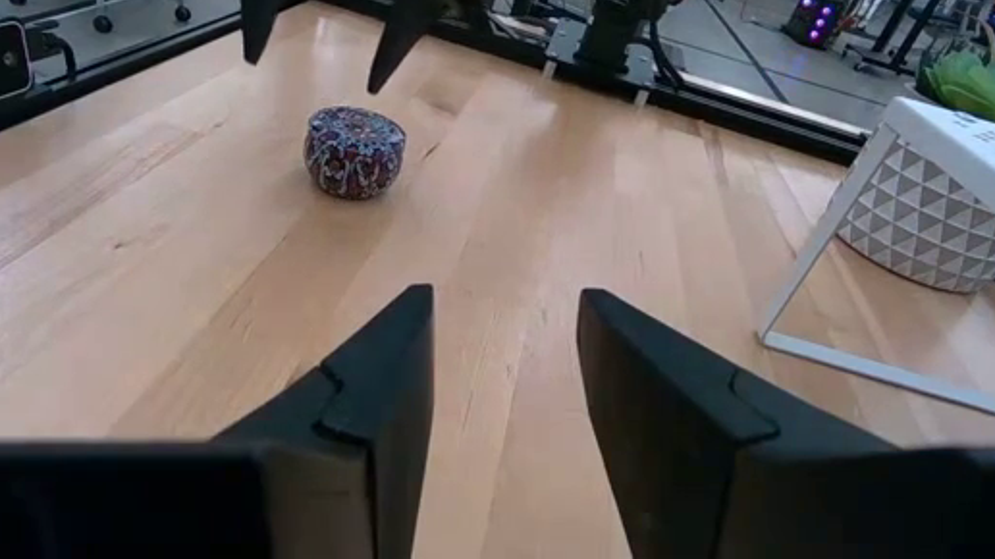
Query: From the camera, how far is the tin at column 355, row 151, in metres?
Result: roughly 0.370 m
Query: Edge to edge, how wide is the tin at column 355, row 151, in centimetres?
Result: roughly 5.8 cm
